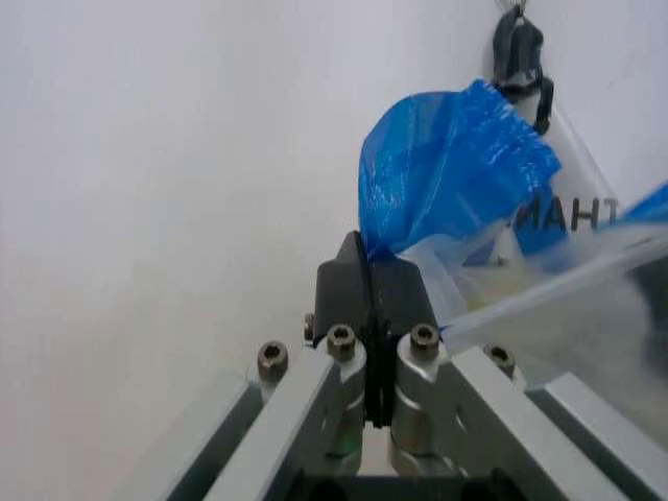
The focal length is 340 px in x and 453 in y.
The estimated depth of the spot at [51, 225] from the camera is 15.8 inches.
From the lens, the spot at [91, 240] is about 16.0 inches away.
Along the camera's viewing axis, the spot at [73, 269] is 16.2 inches out.
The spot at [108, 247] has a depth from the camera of 16.1 inches.
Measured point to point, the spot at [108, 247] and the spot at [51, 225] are 2.6 inches apart.
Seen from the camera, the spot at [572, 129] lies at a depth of 15.9 inches.
